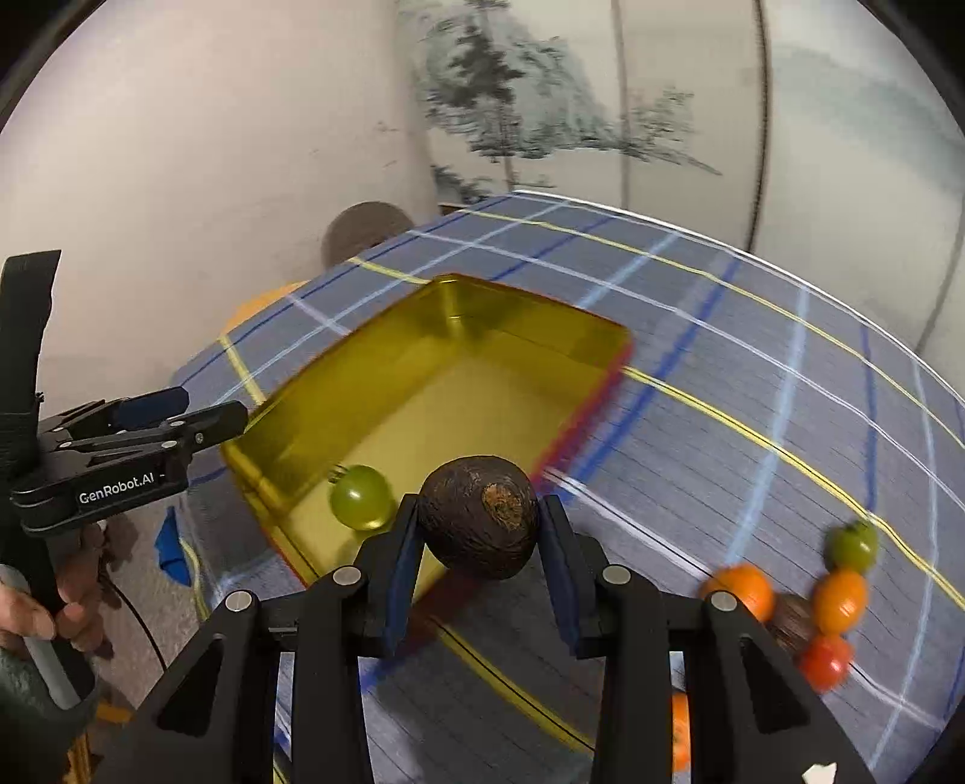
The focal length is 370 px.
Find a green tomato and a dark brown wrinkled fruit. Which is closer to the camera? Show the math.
Green tomato: pixel (360, 496), depth ~ 18.9 cm
Dark brown wrinkled fruit: pixel (477, 505), depth ~ 10.4 cm
Comparison: 10.4 < 18.9
Closer to the camera: dark brown wrinkled fruit
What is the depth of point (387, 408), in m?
0.27
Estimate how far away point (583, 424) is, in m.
0.20
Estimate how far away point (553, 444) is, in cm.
17.3
